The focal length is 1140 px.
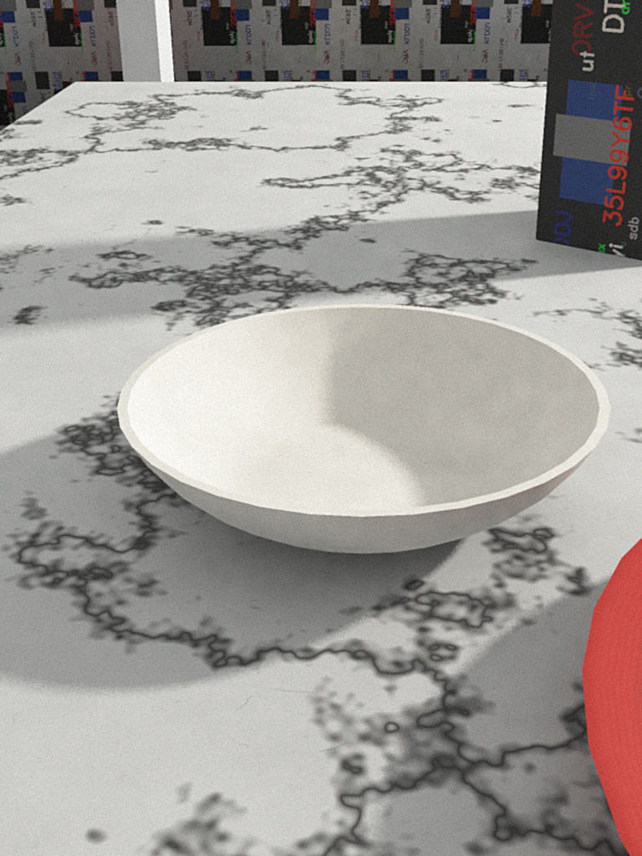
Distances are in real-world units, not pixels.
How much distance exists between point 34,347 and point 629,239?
28.3 cm

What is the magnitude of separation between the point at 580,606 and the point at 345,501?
0.08 meters

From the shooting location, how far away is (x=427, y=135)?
793 millimetres

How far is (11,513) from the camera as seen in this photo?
0.35 meters

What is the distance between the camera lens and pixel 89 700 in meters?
0.27

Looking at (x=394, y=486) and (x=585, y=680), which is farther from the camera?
(x=394, y=486)

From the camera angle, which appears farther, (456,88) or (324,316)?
(456,88)

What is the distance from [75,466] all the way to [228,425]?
0.169ft

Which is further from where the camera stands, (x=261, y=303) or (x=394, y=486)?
(x=261, y=303)

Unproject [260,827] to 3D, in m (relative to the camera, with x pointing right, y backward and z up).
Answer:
(-0.012, -0.233, -0.082)

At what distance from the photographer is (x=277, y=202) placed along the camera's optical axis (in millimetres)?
646

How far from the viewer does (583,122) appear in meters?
0.54

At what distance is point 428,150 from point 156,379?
44.5cm

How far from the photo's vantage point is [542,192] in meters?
0.56

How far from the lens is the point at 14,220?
62.3 cm

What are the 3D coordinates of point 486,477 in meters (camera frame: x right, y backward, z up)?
(0.051, -0.353, -0.015)

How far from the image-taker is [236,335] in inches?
15.38
